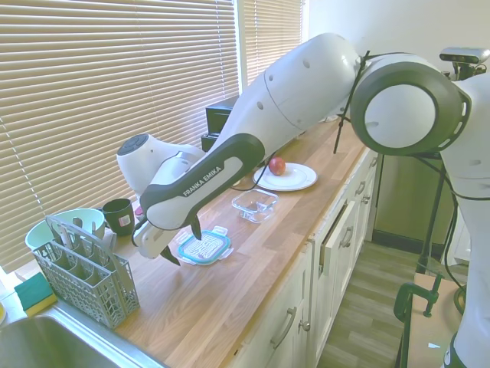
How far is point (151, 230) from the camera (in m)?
0.653
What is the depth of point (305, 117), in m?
0.421
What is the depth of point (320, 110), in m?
0.414
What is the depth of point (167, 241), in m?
0.702
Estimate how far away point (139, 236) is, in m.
0.642
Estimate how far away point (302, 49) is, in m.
0.399
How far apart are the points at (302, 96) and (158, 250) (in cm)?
47.6
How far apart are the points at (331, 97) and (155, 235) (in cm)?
47.5
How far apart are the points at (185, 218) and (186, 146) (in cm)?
15.6
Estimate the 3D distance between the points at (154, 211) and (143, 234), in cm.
16.2
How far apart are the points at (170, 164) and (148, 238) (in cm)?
19.4
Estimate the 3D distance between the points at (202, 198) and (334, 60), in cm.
27.7
